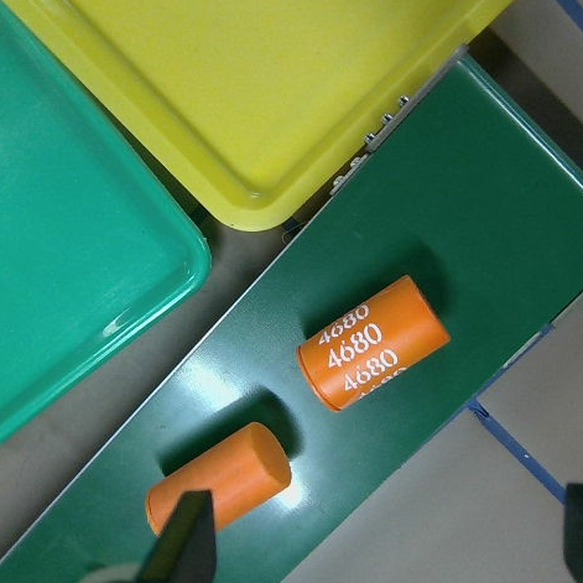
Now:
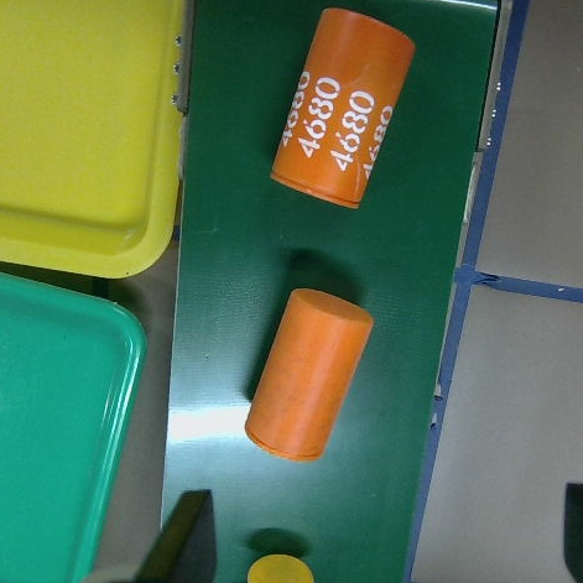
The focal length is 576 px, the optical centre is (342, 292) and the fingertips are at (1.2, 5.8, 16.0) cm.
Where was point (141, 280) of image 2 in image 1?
[233, 233]
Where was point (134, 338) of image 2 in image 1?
[199, 273]
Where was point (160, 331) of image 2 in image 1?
[219, 279]
